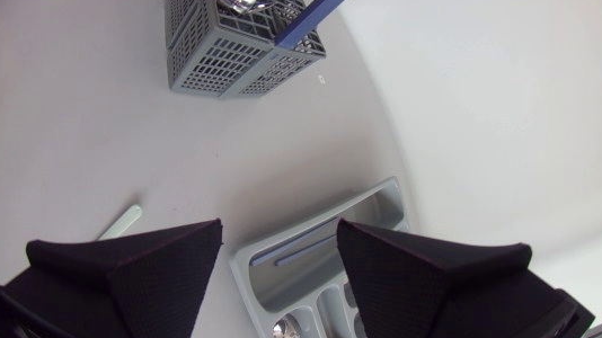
How far is pixel x=191, y=167 to pixel x=387, y=282 in millimeters?
Answer:
237 millimeters
Taking depth into account, what's the distance between pixel x=431, y=294 and pixel x=433, y=245 in millimeters?
Answer:
18 millimeters
What's the depth of pixel x=431, y=294 in this frame in millimeters?
Answer:
50 millimeters
Tell me the distance from the viewpoint to pixel x=160, y=134. Use millimeters.
Answer:
238 millimeters
What distance is pixel x=81, y=211 from the camera at in millimeters?
Answer:
163 millimeters
So which is further, pixel x=387, y=282 or pixel x=191, y=167?
Answer:
pixel x=191, y=167
the depth at pixel x=242, y=152 in millimeters?
Answer:
310 millimeters
